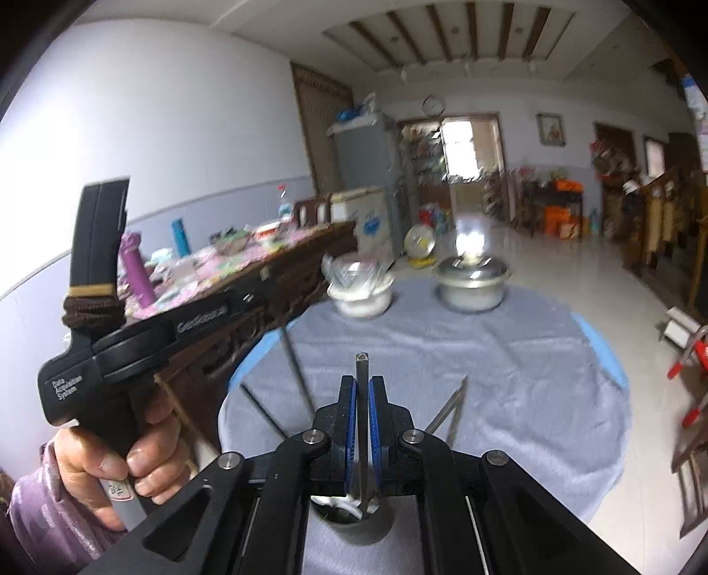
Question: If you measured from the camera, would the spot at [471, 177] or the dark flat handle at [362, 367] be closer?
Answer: the dark flat handle at [362, 367]

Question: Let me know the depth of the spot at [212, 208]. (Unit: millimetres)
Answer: 1537 millimetres

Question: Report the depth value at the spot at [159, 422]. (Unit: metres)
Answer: 0.107 metres

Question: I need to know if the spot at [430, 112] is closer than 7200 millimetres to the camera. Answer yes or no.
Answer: yes

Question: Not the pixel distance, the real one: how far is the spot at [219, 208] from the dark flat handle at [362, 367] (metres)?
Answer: 1.894 metres

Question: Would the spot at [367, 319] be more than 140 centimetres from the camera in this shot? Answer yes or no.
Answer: no

